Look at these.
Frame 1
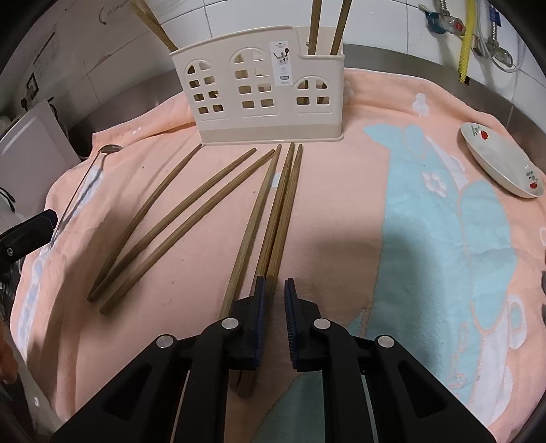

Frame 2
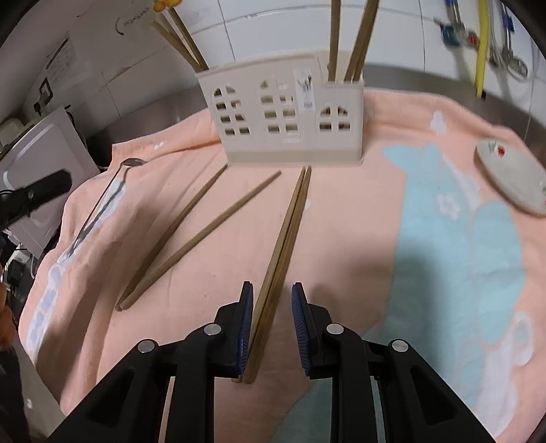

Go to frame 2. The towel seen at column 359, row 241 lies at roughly 18.0 centimeters from the camera.
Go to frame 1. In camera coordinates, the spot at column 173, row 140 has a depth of 29.1 centimeters.
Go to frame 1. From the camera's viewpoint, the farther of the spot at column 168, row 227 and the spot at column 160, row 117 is the spot at column 160, row 117.
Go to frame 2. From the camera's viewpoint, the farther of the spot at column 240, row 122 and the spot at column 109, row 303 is the spot at column 240, row 122.
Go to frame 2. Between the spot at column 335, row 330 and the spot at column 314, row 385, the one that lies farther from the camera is the spot at column 314, row 385.
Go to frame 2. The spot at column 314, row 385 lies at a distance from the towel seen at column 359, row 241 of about 12.2 centimeters.
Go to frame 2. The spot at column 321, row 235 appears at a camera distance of 19.2 centimeters.
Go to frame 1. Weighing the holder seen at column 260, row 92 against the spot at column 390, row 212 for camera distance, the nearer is the spot at column 390, row 212.
